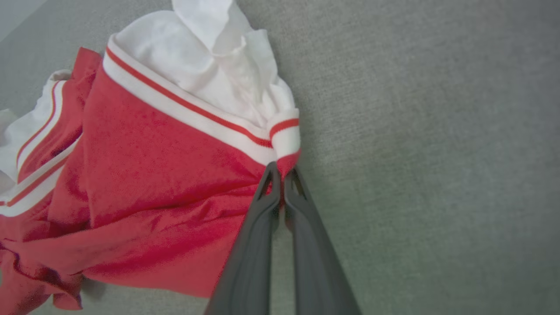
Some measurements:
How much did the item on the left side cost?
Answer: The photo doesn't show a price, so I can't tell what it cost.
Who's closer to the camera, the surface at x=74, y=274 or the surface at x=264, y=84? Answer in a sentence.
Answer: Pretty sure it's the surface at x=264, y=84.
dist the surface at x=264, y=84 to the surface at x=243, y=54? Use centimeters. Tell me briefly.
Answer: About 2.2 cm, straight-line.
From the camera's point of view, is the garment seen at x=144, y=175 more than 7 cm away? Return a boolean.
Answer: true
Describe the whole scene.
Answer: A crumpled piece of red and white fabric with striped edges lies on a plain gray surface. Dark gripper fingers reach up from the bottom and meet the edge of the fabric. The right side of the surface is empty.
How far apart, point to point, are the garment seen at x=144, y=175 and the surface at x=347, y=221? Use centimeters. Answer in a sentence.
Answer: My estimate is 13.4 cm.
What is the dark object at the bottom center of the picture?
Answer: A pair of gripper fingers
